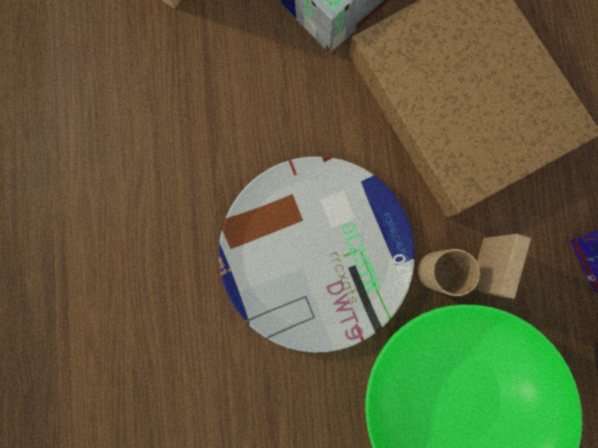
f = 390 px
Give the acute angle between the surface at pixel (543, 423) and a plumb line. About 53°
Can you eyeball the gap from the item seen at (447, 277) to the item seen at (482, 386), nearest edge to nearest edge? About 0.3 inches
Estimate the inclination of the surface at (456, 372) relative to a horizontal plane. About 0°
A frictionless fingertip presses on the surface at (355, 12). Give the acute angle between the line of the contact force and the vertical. About 90°
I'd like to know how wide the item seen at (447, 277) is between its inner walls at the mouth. About 1.2 inches
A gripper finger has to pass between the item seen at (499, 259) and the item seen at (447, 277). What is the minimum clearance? About 0.5 inches
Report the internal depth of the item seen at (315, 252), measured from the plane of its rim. About 0.3 inches
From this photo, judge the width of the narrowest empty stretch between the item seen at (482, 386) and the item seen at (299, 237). About 0.6 inches
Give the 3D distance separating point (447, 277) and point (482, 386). About 3.5 inches
